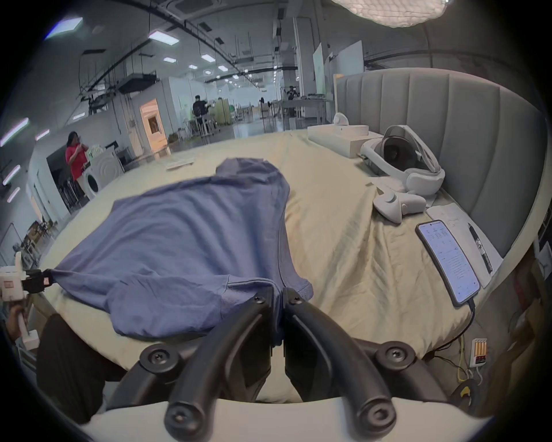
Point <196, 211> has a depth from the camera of 32.6 cm.
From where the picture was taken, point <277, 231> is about 23.7 cm away.
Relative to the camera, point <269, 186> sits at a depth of 35.6 cm.
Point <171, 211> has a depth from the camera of 34.8 cm.
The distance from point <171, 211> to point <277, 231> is 28.4 cm.
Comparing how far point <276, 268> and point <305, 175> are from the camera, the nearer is point <276, 268>.
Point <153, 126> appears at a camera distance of 496.7 cm.
